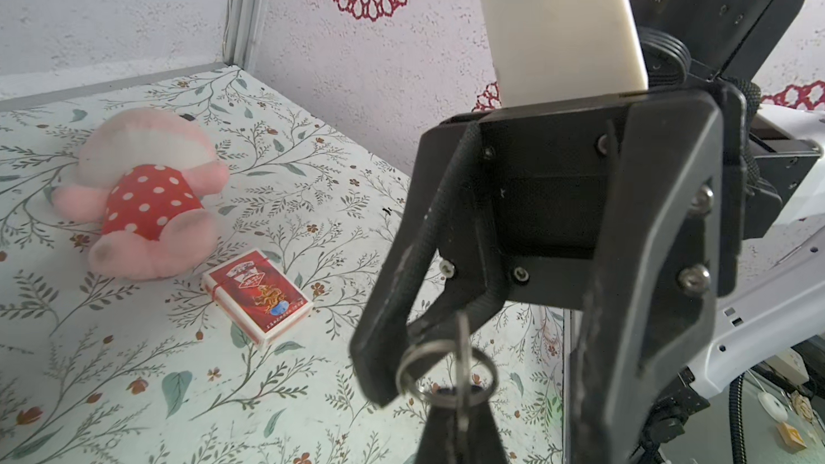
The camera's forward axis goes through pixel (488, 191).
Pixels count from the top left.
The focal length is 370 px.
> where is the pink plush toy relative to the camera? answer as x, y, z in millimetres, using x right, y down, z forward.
(-300, -26, 366)
